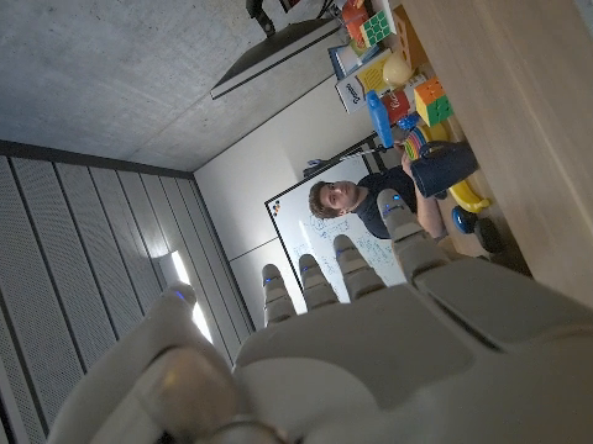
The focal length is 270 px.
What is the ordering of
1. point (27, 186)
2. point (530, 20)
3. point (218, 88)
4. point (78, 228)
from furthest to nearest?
point (78, 228)
point (27, 186)
point (218, 88)
point (530, 20)

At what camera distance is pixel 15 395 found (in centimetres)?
87.6

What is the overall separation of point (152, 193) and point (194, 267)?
24.05 inches

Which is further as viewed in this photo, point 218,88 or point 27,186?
point 27,186

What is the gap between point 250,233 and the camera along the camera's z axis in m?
2.44

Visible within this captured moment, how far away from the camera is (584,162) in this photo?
251mm

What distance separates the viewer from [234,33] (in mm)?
1389

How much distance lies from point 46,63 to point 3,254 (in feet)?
2.44

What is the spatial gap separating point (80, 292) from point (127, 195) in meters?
0.73

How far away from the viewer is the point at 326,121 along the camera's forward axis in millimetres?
2286

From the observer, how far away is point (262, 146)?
242.1cm

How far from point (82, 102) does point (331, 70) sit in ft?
5.58

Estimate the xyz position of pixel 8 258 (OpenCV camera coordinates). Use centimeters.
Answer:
(-121.9, 14.0, 102.2)

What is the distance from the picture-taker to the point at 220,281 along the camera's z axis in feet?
7.49

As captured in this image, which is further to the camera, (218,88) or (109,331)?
(109,331)

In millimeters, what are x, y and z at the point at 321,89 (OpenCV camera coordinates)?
(188, -981, 2295)

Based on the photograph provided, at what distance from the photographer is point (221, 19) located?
4.177 ft

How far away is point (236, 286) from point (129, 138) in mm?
1397

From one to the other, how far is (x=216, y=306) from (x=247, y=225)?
714 mm

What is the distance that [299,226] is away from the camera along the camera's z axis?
2.05m

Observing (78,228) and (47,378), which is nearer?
(47,378)

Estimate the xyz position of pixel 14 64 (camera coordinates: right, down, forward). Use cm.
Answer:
(-106.9, -54.8, 94.9)

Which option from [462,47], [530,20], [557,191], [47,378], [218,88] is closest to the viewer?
[530,20]
